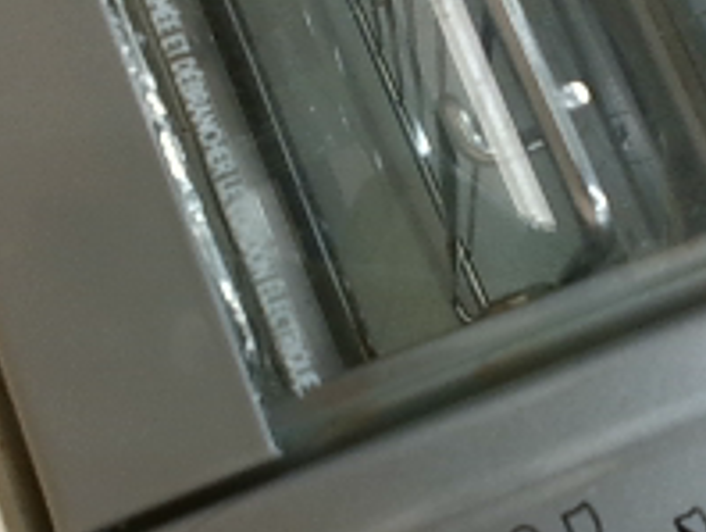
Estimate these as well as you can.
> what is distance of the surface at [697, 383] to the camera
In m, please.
I'd say 0.109 metres.
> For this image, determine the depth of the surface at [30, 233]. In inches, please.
Approximately 4.6 inches.
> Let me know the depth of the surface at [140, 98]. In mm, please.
Estimated at 119 millimetres.
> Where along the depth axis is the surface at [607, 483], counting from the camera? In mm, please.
Its depth is about 106 millimetres.
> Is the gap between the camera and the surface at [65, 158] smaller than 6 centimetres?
no
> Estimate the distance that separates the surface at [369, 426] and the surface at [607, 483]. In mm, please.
Roughly 24 millimetres.
